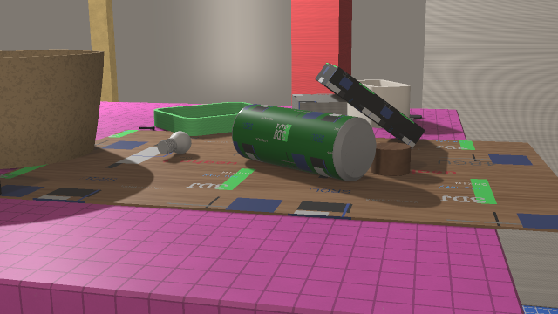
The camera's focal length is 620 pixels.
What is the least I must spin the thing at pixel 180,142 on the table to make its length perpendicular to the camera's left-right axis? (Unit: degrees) 26°
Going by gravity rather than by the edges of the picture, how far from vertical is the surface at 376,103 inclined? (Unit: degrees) 0°
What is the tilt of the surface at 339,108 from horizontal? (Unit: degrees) 90°
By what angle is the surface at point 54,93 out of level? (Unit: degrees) 81°
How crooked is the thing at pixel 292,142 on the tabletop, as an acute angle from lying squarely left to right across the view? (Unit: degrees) 46°
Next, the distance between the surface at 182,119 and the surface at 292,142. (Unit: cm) 24.3 cm
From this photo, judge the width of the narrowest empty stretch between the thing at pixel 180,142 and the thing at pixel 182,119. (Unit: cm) 8.9 cm
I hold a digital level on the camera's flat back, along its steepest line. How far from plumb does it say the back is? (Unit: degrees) 12°
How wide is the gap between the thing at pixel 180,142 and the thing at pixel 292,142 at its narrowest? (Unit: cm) 5.8 cm
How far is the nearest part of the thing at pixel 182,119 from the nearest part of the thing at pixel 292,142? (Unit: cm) 13.7 cm
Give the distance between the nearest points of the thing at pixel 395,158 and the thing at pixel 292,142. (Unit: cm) 0.5 cm
